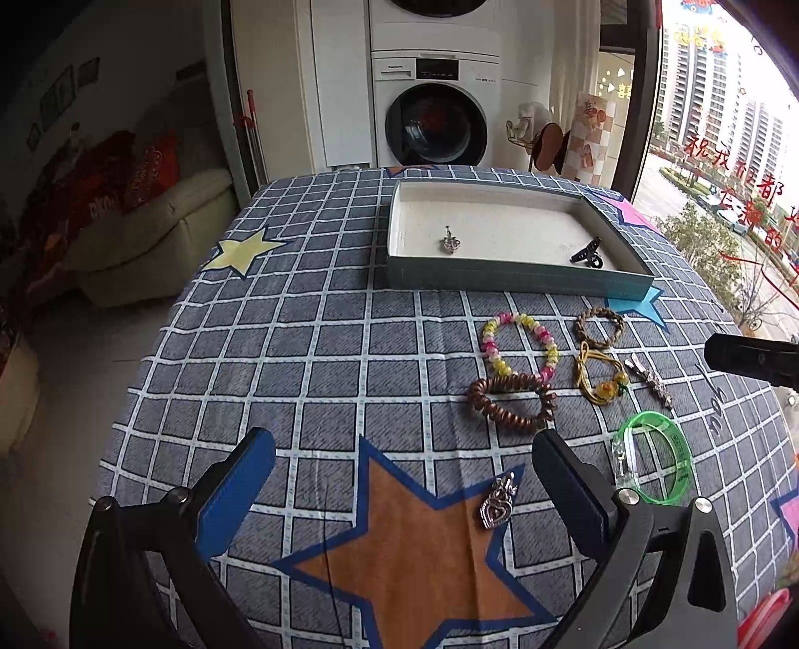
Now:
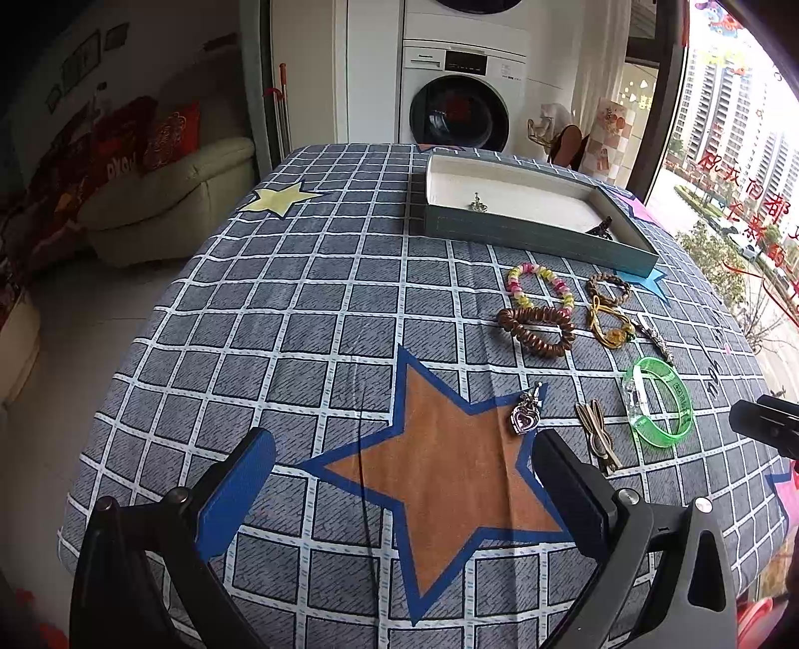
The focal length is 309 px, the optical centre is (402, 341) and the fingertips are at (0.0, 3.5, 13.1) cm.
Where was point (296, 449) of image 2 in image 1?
[268, 548]
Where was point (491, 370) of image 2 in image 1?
[460, 456]
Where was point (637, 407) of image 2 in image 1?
[627, 477]
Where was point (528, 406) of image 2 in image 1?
[500, 495]
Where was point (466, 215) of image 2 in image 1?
[433, 263]
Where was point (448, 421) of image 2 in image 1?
[413, 518]
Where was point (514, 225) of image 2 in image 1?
[488, 267]
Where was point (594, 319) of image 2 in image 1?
[581, 371]
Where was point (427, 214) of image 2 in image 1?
[390, 266]
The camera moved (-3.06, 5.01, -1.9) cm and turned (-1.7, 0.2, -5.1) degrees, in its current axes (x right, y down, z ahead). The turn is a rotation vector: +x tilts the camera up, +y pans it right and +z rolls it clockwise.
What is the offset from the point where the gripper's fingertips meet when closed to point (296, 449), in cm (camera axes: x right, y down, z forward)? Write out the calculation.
Same point in image 1: (268, 548)
Lens distortion: too large to triangulate
Depth ≈ 16.3 cm
Right of the camera ≈ -6.1 cm
Down from the camera ≈ 6.2 cm
From the fingertips = (right, down, depth) - fingertips = (-6.1, 6.2, 16.3) - (0.0, 3.5, 13.1) = (-6.1, 2.7, 3.2) cm
Would closing now pinch that exact spot? no
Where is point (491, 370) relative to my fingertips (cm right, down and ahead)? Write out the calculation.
Same point in image 1: (460, 456)
Lens distortion: too large to triangulate
Depth ≈ 20.2 cm
Right of the camera = (x - centre x) × depth / focal length = (491 - 402) × 20.2 / 309 = 5.8 cm
Down from the camera = (y - centre y) × depth / focal length = (370 - 341) × 20.2 / 309 = 1.9 cm
From the fingertips = (right, down, depth) - fingertips = (5.8, 1.9, 20.2) - (0.0, 3.5, 13.1) = (5.8, -1.6, 7.1) cm
Would closing now pinch that exact spot? no
